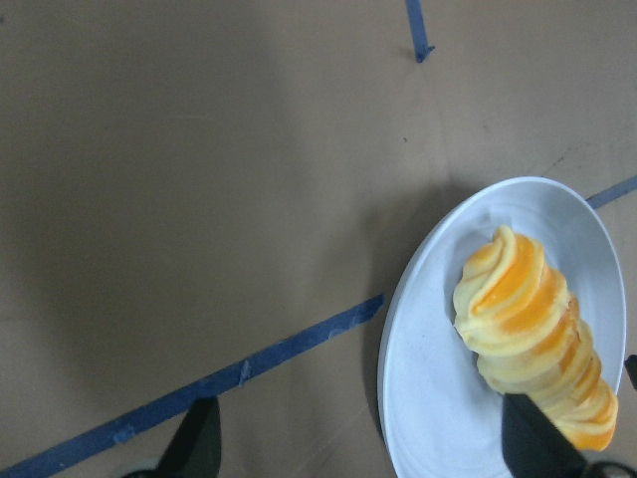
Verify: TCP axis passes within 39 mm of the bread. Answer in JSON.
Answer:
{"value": false}
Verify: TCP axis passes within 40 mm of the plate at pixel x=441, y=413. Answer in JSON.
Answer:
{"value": false}
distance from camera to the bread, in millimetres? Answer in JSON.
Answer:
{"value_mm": 225}
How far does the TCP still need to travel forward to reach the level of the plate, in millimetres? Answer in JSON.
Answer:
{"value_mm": 93}
